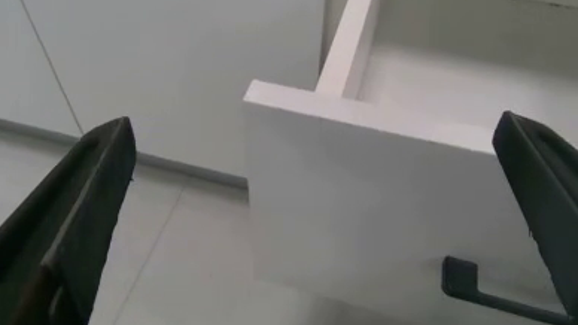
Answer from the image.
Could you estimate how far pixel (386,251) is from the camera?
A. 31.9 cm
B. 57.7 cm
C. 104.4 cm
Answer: A
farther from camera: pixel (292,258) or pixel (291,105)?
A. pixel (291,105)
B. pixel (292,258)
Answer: B
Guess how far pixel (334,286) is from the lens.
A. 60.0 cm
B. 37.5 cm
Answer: B
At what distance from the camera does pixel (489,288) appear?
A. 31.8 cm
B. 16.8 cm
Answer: A
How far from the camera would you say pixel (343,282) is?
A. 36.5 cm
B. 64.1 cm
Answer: A
